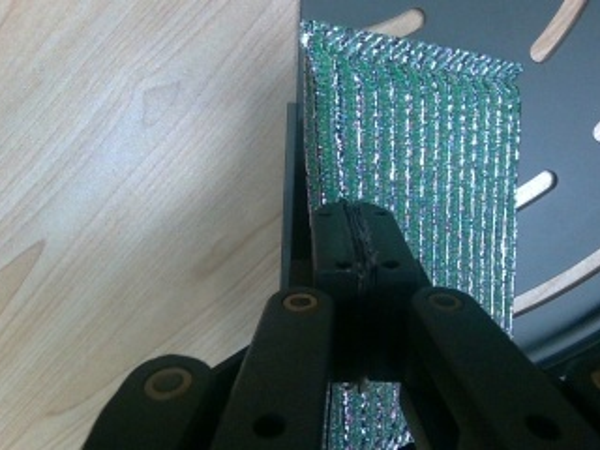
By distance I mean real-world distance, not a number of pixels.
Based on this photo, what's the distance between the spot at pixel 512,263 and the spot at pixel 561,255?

It's about 1.1 inches.

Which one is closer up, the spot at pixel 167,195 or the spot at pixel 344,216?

The spot at pixel 344,216, by the look of it.

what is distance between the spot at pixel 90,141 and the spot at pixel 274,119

2.9 inches or so.

